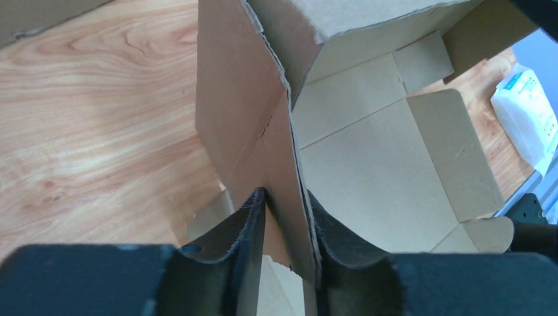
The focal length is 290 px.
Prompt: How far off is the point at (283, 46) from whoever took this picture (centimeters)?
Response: 10.1 centimeters or so.

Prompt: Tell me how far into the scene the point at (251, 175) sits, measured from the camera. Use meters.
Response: Depth: 0.147 meters.

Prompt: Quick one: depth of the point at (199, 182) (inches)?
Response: Roughly 9.8 inches.

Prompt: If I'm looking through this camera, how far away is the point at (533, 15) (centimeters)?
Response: It's roughly 14.2 centimeters from the lens.

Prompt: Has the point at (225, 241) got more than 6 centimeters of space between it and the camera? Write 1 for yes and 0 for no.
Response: 1

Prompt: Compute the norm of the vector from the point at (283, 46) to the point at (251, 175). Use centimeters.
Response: Roughly 6.8 centimeters in a straight line.

